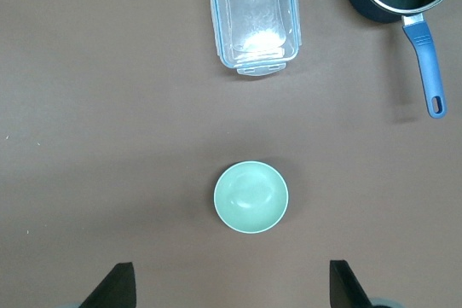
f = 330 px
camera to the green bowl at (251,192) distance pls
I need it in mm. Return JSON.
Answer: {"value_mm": 629}
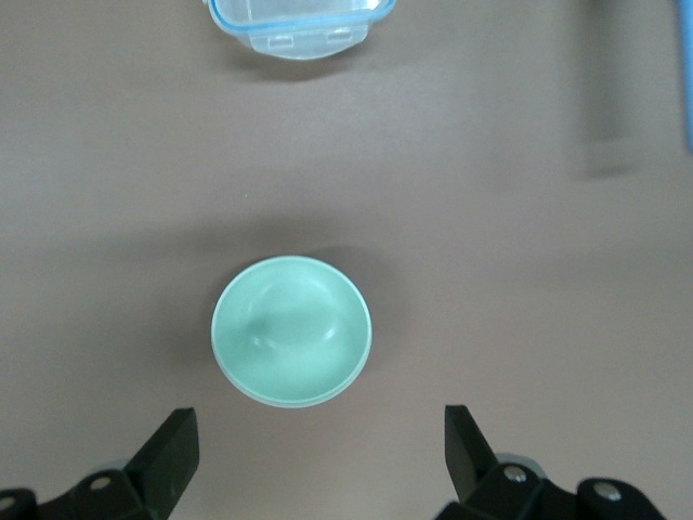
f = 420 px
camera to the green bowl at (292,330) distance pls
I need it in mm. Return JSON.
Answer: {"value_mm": 393}
